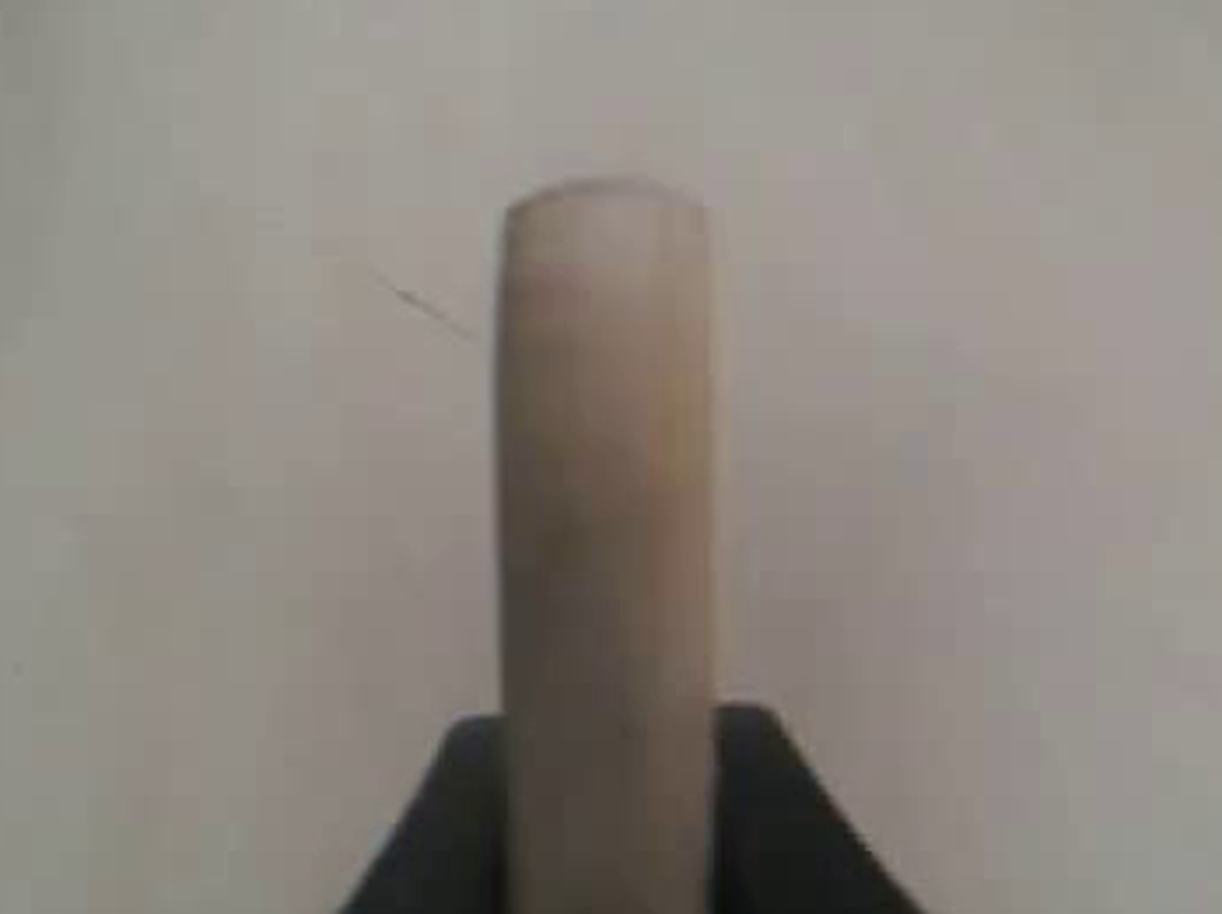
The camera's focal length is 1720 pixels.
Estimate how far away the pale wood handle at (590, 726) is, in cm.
8.3
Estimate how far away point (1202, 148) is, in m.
0.475
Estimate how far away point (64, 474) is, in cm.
43.1
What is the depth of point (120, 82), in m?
0.618
